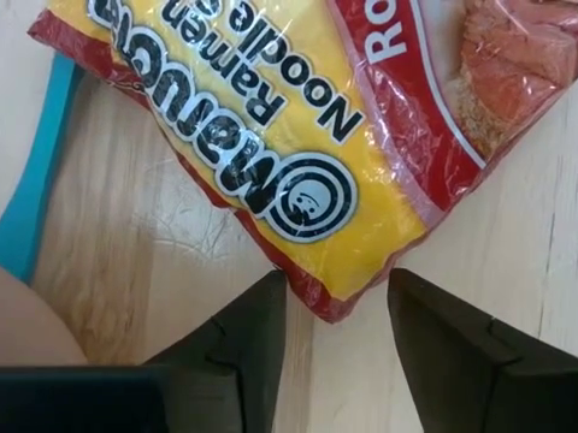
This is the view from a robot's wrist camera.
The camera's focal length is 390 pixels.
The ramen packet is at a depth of 0.091 metres.
